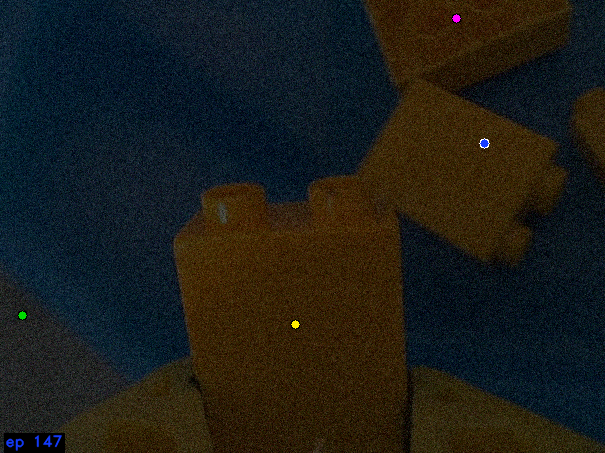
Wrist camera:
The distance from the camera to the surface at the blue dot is 0.12 metres.
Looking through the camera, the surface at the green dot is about 0.22 metres away.
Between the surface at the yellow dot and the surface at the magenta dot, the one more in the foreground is the surface at the yellow dot.
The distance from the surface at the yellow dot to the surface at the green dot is 0.19 metres.
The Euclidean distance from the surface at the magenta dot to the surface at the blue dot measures 0.04 metres.
